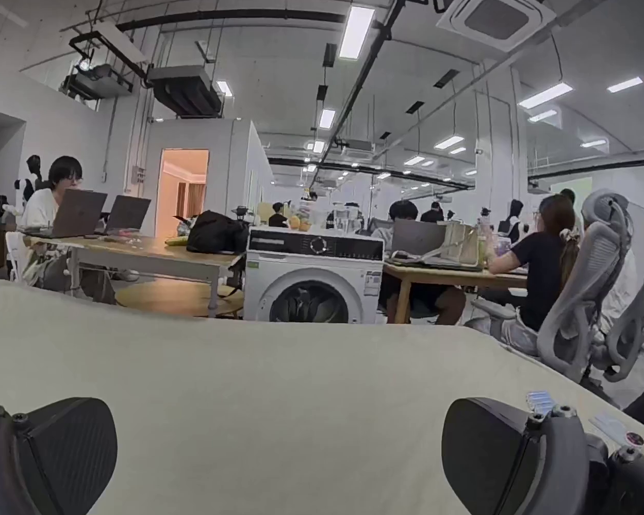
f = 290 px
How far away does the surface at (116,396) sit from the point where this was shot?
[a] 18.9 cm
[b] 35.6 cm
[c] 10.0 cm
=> [b]
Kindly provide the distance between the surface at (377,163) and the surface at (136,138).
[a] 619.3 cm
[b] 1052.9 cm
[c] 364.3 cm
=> [a]
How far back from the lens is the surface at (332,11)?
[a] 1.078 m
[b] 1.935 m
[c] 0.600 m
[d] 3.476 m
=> [d]
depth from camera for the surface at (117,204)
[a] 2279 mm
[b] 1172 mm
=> [b]
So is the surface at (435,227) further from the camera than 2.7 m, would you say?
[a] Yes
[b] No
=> [b]
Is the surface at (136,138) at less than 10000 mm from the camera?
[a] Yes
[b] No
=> [a]
